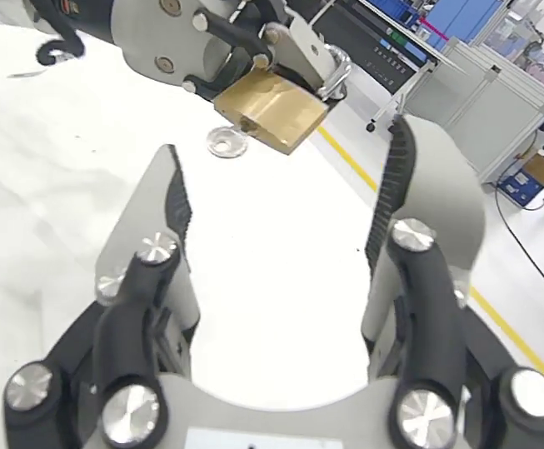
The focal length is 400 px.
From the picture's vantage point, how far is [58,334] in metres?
0.265

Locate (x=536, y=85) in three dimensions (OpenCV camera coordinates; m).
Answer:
(1.959, -1.002, 2.726)

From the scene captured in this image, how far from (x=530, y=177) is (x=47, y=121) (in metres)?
4.176

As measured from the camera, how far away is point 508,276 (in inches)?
99.06

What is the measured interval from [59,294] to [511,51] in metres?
3.681

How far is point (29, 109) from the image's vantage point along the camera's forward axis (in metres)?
0.372

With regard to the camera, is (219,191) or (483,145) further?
(483,145)

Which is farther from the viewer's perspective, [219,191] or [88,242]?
[219,191]

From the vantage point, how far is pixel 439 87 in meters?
3.168

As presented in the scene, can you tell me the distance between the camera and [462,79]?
9.956ft

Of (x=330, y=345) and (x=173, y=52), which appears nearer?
(x=173, y=52)

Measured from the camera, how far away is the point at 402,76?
9.559 feet

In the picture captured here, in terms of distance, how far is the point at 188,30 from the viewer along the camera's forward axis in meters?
0.181

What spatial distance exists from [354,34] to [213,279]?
3.342m

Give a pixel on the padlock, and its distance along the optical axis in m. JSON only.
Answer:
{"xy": [273, 112], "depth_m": 0.187}

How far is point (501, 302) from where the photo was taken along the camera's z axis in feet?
7.356

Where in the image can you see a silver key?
(230, 140)

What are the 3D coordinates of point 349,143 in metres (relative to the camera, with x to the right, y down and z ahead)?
(0.559, -0.570, 2.715)

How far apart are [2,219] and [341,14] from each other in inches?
139.33
